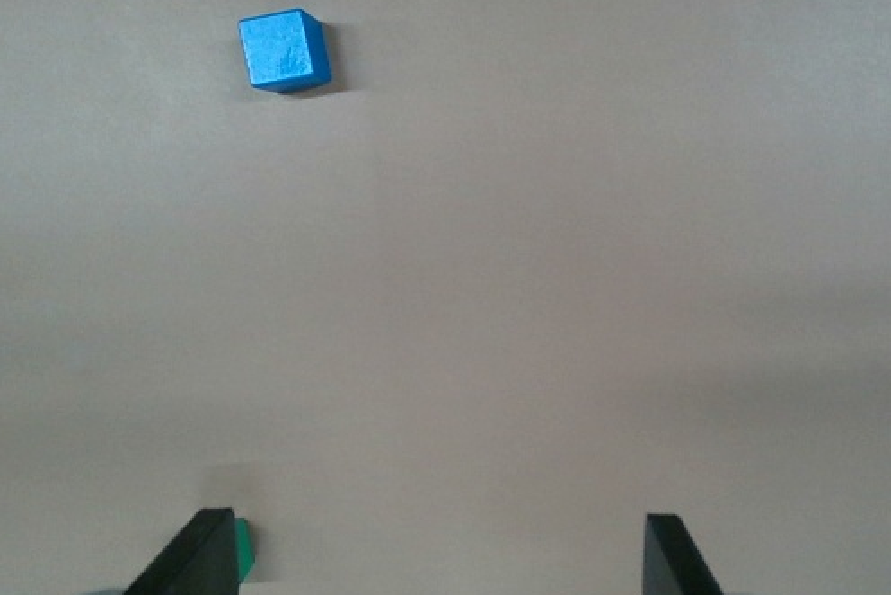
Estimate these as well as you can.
Point the gripper at the blue block: going by the camera picture, up or down?
Answer:
Up
Please tell me the depth of the blue block as seen from the camera.
Answer:
506 millimetres
left shift needed to align gripper with the blue block?
Answer:
Yep
